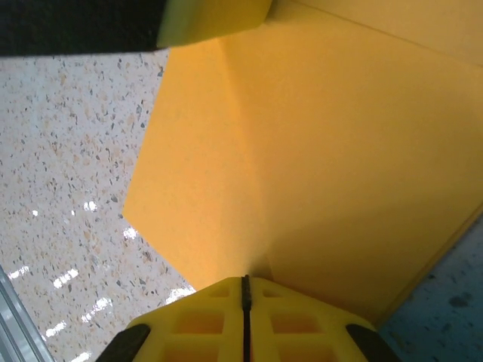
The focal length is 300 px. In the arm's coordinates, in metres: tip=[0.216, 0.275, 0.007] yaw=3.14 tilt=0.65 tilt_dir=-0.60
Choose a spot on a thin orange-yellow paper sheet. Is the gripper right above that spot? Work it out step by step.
Thin orange-yellow paper sheet: pixel (311, 161)
Going straight down, the gripper lands at: (250, 291)
Offset right in the image ≈ 0.020 m
Offset up in the image ≈ 0.041 m
Image right, in the arm's axes = (cos(yaw), sin(yaw)) = (cos(3.14), sin(3.14)) = (-1.000, 0.002)
Image up, in the arm's axes = (-sin(yaw), cos(yaw)) = (-0.002, -1.000)
Move = offset right × image right + offset up × image up = 0.020 × (-1.000, 0.002) + 0.041 × (-0.002, -1.000) = (-0.020, -0.041) m
New position = tip + move = (0.216, 0.275) + (-0.020, -0.041) = (0.196, 0.234) m
Distance to move = √((-0.020)² + (-0.041)²) = 0.046 m
Lined up (within 0.02 m)? 0.046 ≥ 0.02, so no
